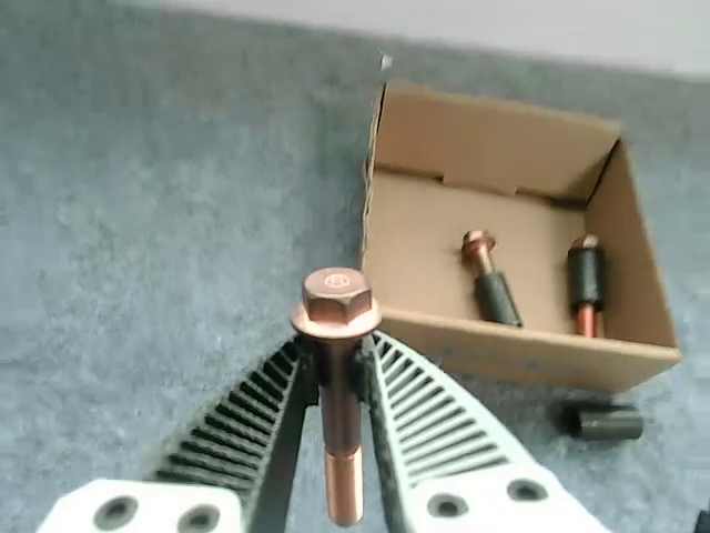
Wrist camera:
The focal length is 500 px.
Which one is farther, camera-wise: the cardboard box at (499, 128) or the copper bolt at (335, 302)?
cardboard box
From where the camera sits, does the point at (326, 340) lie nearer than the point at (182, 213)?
Yes.
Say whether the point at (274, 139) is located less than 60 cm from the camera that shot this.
Yes.
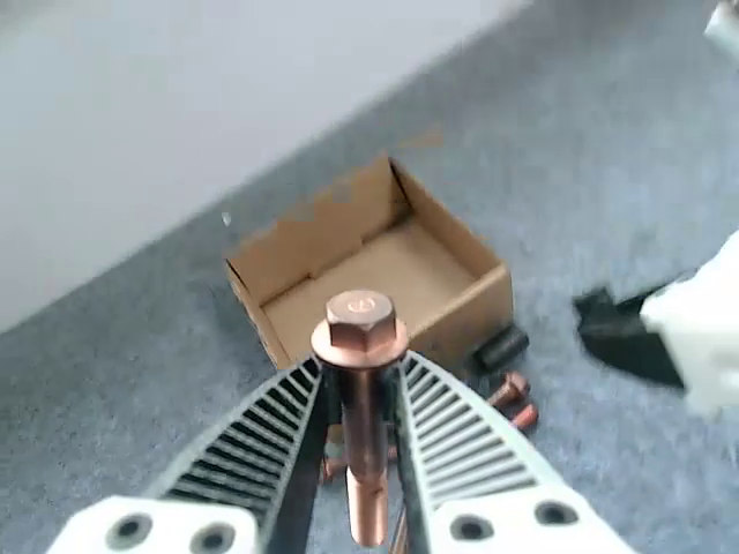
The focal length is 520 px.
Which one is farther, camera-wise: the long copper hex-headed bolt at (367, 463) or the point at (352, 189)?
point at (352, 189)
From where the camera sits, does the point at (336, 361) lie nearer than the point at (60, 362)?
Yes.
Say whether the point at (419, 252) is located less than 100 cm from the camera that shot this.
Yes.
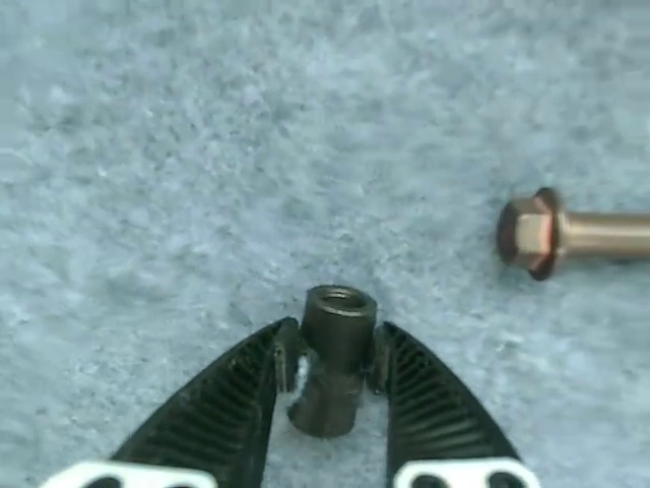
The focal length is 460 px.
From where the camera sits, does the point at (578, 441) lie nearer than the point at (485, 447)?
No.
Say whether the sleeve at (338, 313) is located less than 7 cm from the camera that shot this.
No.
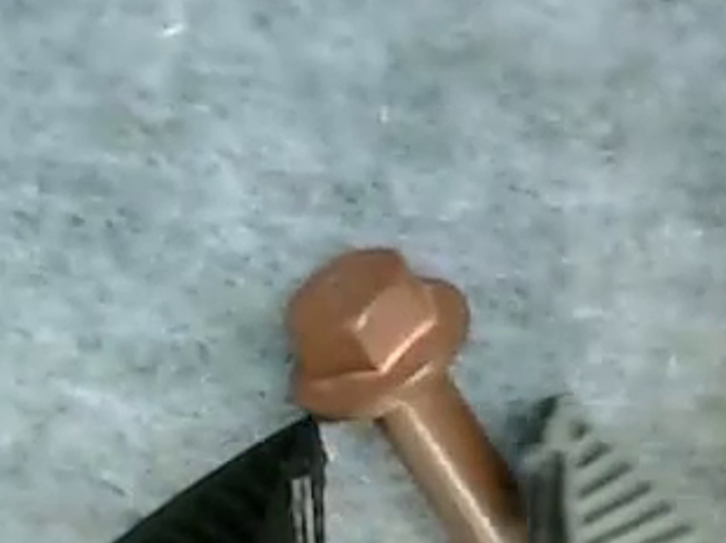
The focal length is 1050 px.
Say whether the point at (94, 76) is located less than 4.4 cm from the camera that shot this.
No.
